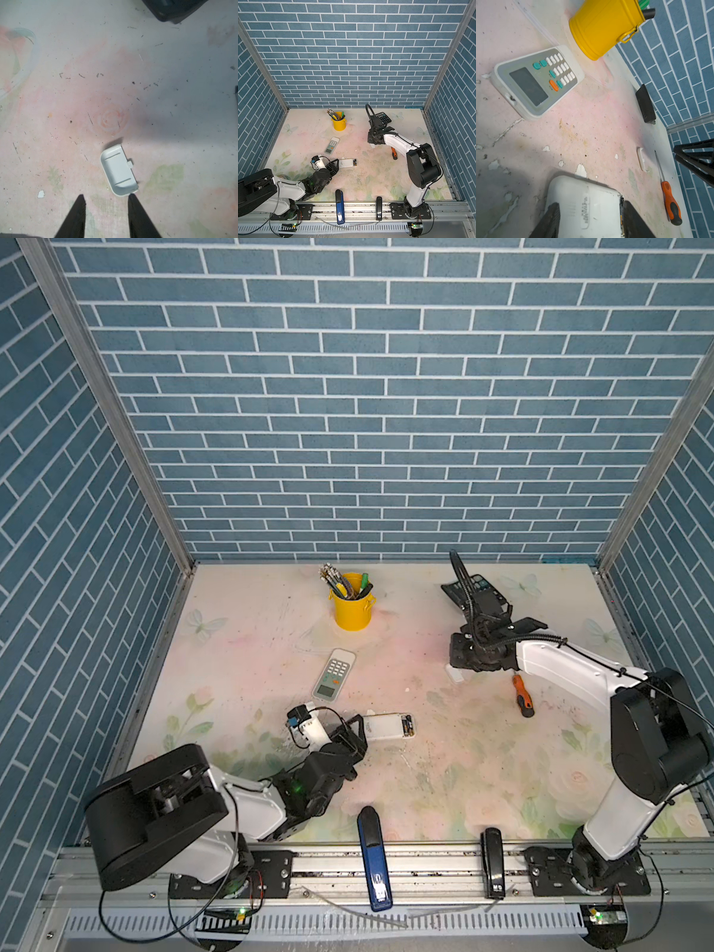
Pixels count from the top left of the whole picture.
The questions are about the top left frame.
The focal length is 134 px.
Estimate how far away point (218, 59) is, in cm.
15.2
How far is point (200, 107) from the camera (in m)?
0.155
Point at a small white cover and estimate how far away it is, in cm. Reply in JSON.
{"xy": [119, 171], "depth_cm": 16.9}
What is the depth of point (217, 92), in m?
0.151
